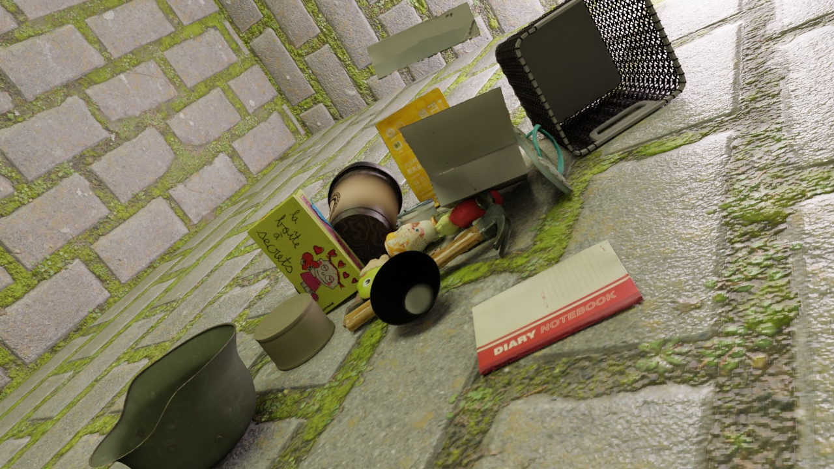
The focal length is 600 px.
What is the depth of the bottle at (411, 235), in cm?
114.8
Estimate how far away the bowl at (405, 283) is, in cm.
93.7
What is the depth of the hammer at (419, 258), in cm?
100.6
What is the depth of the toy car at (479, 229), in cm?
104.9
